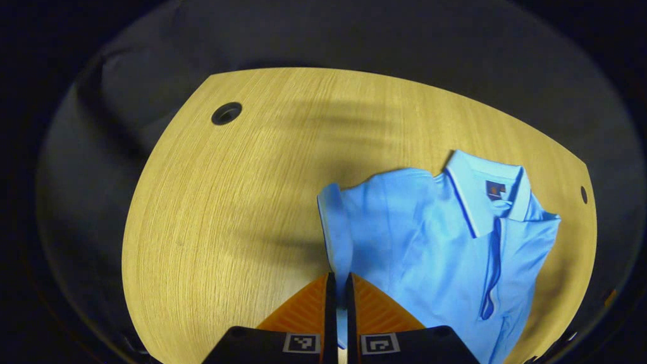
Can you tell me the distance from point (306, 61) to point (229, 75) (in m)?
0.185

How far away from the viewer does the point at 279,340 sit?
2.32 inches

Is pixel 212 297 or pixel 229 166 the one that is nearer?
pixel 212 297

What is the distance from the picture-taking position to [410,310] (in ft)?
0.549

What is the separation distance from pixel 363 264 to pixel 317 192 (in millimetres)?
109

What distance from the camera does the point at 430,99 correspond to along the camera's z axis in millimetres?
306

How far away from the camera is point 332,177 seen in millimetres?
250

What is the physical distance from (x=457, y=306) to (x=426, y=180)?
0.191 m

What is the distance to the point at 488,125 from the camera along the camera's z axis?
0.281 m

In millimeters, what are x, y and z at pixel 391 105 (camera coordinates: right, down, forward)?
(109, -147, 301)

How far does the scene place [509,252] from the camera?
16.8cm

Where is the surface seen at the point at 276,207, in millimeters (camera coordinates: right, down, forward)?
(-57, 35, 237)

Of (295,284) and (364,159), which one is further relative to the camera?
(364,159)

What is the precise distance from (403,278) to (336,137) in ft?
0.733

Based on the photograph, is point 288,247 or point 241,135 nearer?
point 288,247

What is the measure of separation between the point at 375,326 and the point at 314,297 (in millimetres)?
46

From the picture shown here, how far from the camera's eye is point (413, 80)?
12.49 inches

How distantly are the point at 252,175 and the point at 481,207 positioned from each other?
308 mm

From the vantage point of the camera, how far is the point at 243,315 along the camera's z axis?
0.181m

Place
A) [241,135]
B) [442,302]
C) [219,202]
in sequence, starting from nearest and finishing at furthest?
1. [442,302]
2. [219,202]
3. [241,135]

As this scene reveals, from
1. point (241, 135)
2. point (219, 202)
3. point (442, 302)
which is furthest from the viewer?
point (241, 135)

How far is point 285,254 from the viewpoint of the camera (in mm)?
212

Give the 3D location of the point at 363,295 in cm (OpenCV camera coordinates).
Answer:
(2.4, 8.1, 10.6)
